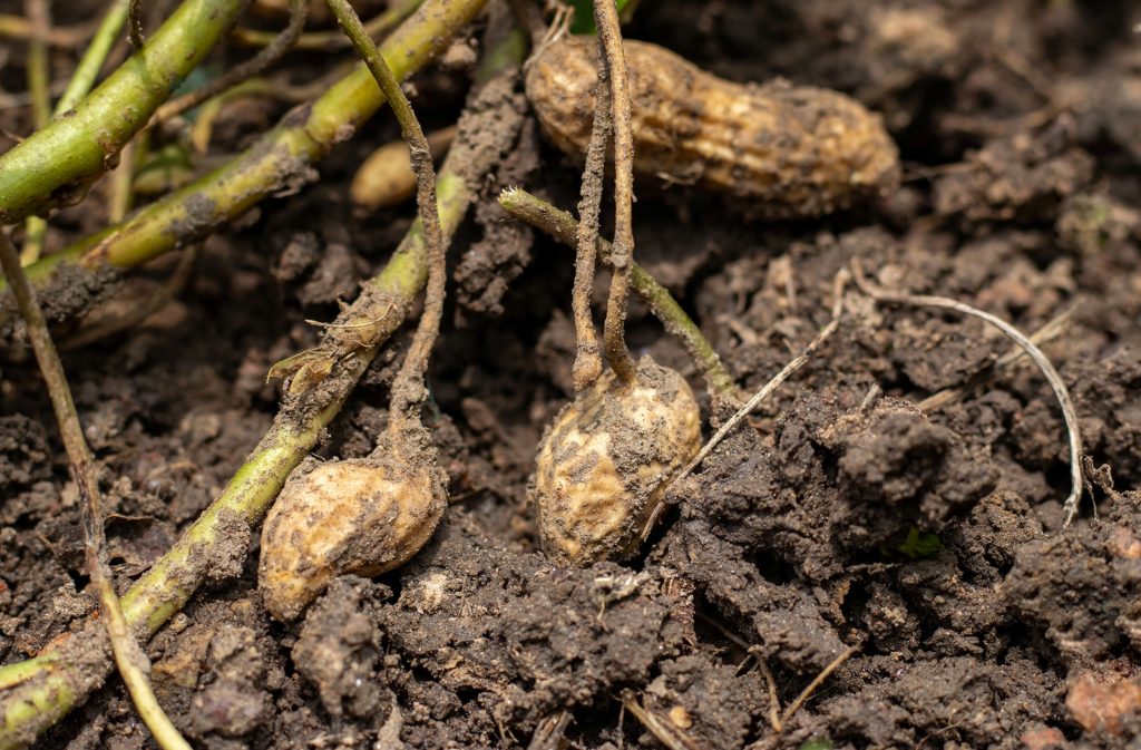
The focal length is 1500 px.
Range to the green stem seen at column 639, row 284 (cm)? Its depth is about 15.0 cm.
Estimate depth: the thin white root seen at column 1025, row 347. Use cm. Maybe 15.1 cm.
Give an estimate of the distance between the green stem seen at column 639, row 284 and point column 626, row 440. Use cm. That's roughly 1.7 cm.
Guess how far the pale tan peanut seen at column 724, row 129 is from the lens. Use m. It's 0.163 m away.
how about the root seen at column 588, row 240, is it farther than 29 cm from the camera no
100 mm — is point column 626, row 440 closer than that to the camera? no
